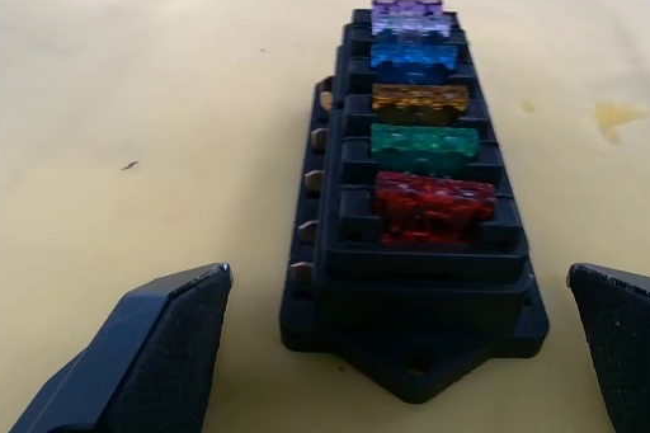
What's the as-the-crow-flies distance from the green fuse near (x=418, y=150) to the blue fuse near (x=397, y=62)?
3.3 centimeters.
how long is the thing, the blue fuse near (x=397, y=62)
2.1 centimeters.
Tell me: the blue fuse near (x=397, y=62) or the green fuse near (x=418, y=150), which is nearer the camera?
The green fuse.
